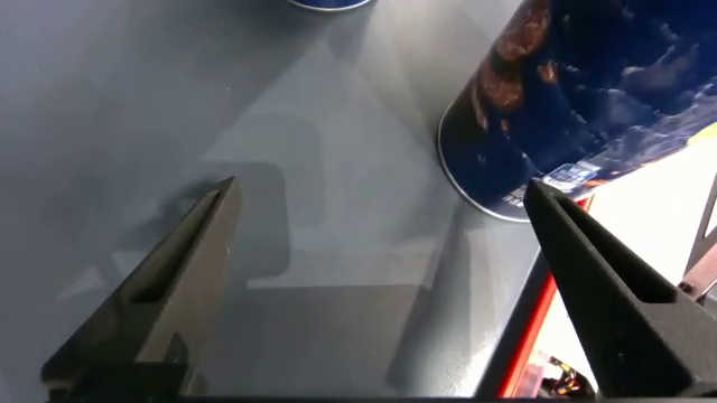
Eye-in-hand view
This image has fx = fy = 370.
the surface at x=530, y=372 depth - 0.13 m.
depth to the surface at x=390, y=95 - 0.16 m.
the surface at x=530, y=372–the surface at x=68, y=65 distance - 0.21 m.
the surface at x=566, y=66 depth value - 0.09 m.
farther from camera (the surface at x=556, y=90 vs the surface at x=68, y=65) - The surface at x=68, y=65.
